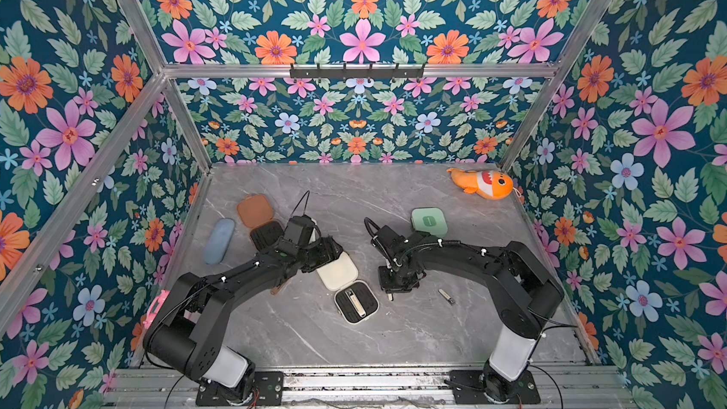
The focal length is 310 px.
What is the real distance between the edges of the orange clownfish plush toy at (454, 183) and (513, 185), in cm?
19.0
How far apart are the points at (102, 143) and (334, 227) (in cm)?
66.6
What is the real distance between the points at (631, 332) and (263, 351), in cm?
90.1
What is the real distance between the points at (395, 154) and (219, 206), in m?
0.681
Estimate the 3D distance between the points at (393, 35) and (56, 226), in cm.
90.0
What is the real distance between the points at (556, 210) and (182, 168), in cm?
126.2
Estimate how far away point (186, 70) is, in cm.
94.2
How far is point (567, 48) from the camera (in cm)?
90.0
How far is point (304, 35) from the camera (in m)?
0.881
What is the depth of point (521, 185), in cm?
117.5
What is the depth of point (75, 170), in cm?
67.2
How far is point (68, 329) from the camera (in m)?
0.657
